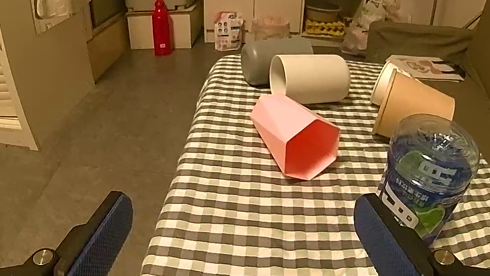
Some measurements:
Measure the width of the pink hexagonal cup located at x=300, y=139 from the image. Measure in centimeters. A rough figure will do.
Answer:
6 cm
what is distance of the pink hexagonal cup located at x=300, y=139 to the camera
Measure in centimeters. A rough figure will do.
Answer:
26 cm
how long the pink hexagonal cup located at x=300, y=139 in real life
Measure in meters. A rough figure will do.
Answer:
0.10 m
